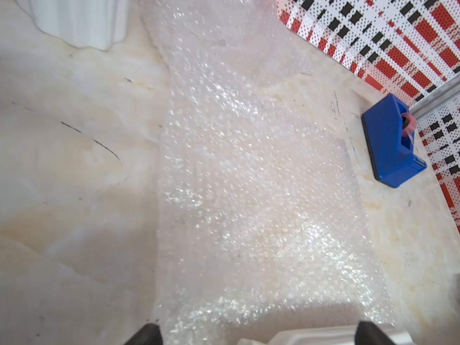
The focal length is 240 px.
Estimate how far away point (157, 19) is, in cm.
27.1
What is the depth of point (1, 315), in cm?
13.1
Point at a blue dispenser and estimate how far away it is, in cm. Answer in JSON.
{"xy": [396, 165], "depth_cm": 40.6}
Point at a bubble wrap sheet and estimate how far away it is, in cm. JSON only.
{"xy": [266, 259], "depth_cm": 23.8}
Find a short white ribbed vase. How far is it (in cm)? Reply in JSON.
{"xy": [82, 17], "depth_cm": 19.3}
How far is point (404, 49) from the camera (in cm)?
58.3
